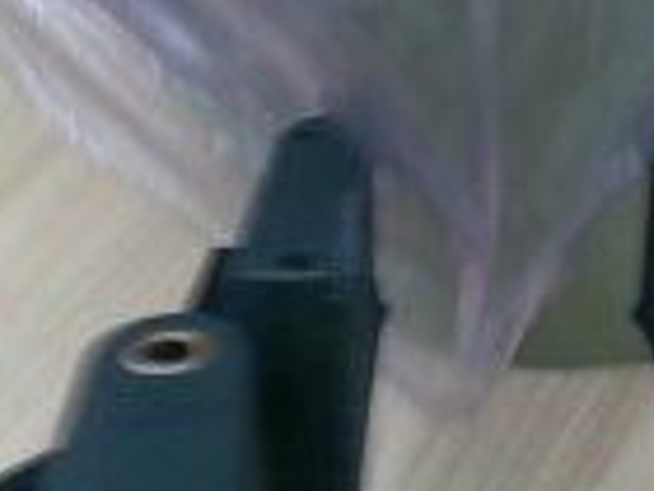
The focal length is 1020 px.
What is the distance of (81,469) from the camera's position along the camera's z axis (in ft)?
0.211

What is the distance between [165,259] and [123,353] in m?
0.183

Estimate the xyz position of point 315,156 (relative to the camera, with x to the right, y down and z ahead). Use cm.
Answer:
(-0.1, -0.9, 10.3)

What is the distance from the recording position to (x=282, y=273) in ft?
0.265

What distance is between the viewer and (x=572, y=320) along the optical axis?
0.188 meters

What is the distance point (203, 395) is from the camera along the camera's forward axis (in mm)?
71

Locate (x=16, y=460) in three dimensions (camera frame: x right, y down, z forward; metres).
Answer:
(-0.067, 0.047, 0.234)

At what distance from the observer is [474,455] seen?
19.7 cm

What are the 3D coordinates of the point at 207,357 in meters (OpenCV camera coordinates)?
(-0.008, 0.008, 0.074)

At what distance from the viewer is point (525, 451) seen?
194 mm

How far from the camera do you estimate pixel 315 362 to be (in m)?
0.081

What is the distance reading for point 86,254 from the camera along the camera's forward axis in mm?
268

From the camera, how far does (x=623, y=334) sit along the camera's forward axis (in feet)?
0.619

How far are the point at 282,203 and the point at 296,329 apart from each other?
0.63 inches
